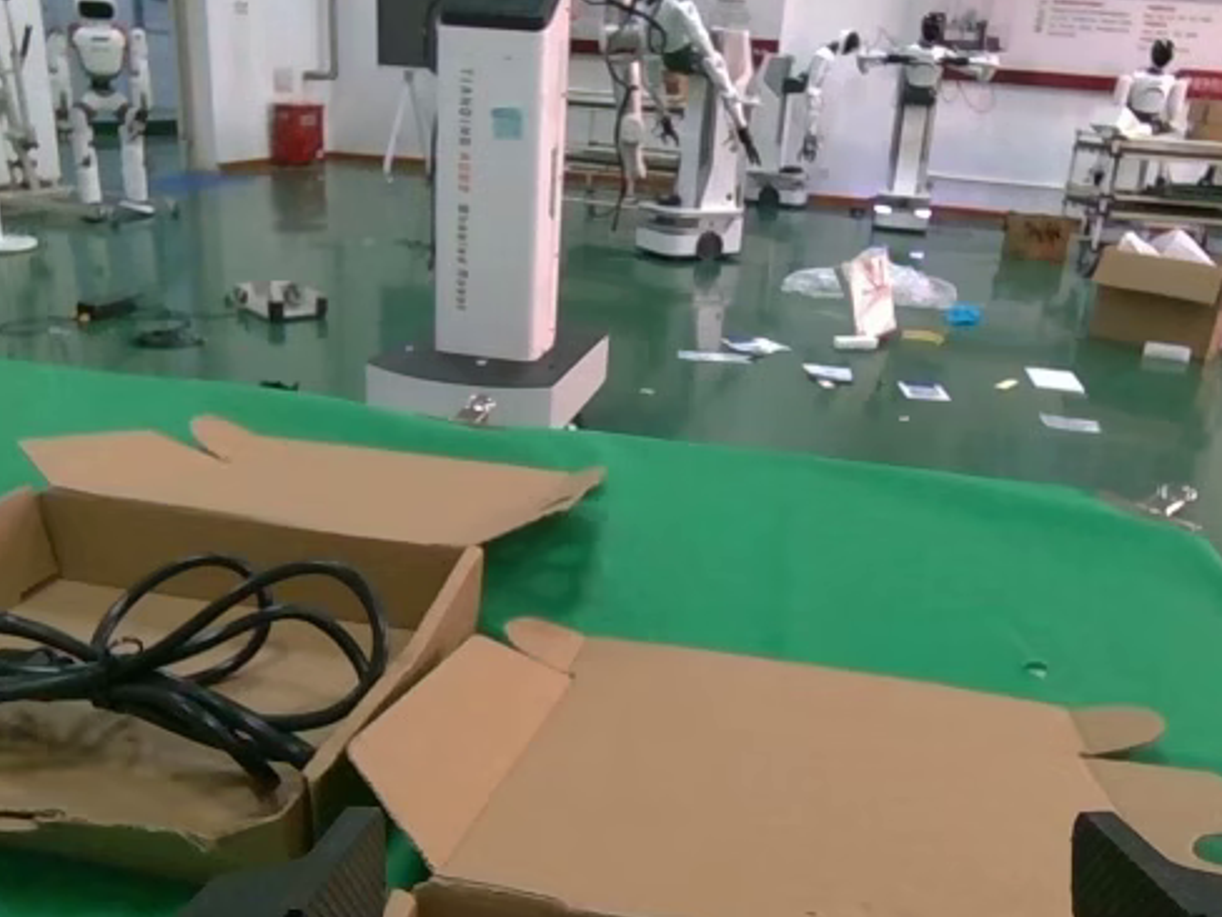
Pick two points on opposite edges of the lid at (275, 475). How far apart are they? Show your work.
Actual size ≈ 31.0 cm
Opposite edges: (26, 442), (555, 512)
Apparent size = sqrt((555 - 26)^2 + (512 - 442)^2) = 534 px
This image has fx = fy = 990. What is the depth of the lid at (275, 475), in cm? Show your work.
Depth = focal length * actual size / apparent size = 990 * 31.0 / 534 = 57.5 cm
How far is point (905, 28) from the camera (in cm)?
646.0
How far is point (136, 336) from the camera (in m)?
3.68
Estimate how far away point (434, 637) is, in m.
0.41
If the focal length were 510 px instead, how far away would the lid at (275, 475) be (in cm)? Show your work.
Depth = focal length * actual size / apparent size = 510 * 31.0 / 534 = 29.6 cm
